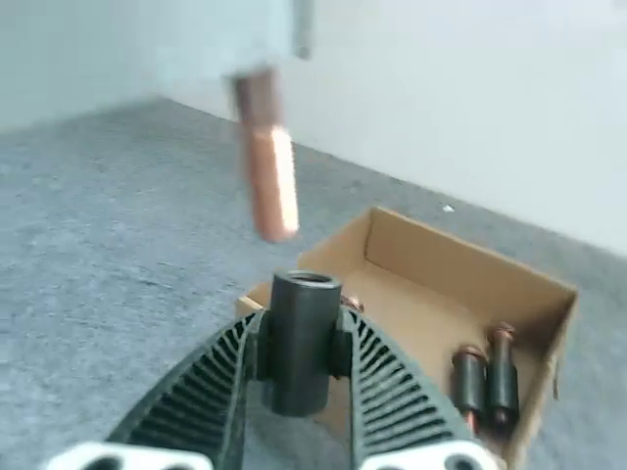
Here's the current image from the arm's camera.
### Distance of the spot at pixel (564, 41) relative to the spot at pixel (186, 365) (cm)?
41.4 centimeters

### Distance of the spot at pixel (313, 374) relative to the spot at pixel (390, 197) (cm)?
38.0 centimeters

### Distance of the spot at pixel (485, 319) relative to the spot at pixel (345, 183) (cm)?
23.4 centimeters

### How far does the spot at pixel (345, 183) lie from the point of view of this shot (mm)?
502 millimeters

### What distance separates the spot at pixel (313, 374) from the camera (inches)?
4.7 inches

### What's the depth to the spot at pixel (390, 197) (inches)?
19.0 inches

